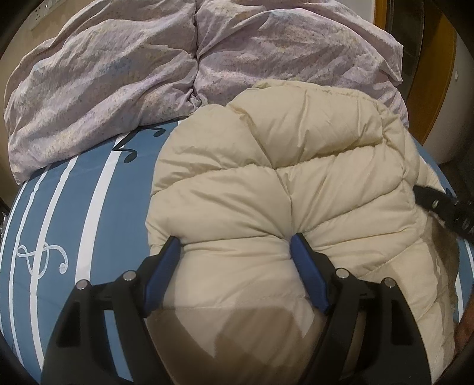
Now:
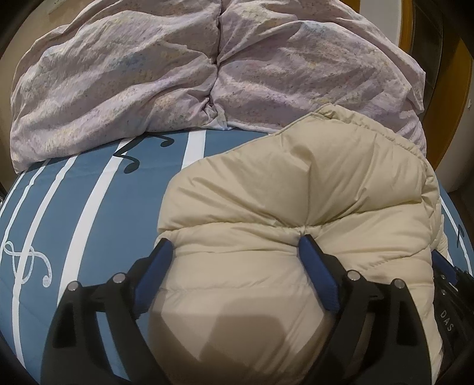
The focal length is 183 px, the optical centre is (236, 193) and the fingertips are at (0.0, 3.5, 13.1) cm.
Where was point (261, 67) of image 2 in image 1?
[236, 56]
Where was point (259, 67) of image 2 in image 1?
[234, 57]
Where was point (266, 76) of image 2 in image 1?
[241, 63]
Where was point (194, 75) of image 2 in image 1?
[177, 71]
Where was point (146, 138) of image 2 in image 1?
[140, 131]
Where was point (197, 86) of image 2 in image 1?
[181, 80]
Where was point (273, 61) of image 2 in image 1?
[247, 49]
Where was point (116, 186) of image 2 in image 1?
[118, 176]
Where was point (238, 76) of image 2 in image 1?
[216, 66]
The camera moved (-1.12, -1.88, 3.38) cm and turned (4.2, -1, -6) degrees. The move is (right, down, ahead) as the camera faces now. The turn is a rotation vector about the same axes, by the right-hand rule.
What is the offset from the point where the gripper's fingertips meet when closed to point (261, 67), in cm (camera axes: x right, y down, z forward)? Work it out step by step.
Same point in image 1: (236, 56)
Lens distortion: too large to triangulate
Estimated depth: about 23.6 cm
Right of the camera: about 4.0 cm
Down from the camera: about -19.8 cm
Offset = (right, down, depth) - fingertips = (4.0, -19.8, 23.6) - (0.0, 3.5, 13.1) = (4.0, -23.3, 10.5) cm
Is that point where the fingertips would close? no
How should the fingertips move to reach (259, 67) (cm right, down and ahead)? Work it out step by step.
Same point in image 1: (234, 57)
Lens distortion: too large to triangulate
Estimated depth: about 23.8 cm
Right of the camera: about 3.7 cm
Down from the camera: about -19.8 cm
Offset = (right, down, depth) - fingertips = (3.7, -19.8, 23.8) - (0.0, 3.5, 13.1) = (3.7, -23.3, 10.7) cm
Is that point where the fingertips would close? no
